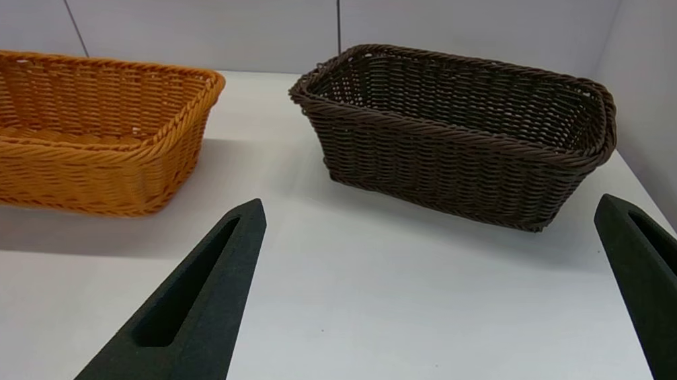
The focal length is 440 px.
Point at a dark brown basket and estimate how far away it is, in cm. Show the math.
Pixel: (456, 153)
Opposite edges: (295, 104), (603, 163)
Size in pixels = √((603 − 295)² + (163 − 104)²) = 314 px
Actual size ≈ 26.2 cm
Distance = focal length × actual size ÷ size in pixels = 440 × 26.2 ÷ 314 = 36.7 cm
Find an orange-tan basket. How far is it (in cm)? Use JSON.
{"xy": [79, 172], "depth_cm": 36.6}
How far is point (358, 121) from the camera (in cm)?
37.9
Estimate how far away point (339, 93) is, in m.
0.48
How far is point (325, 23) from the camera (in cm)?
64.9
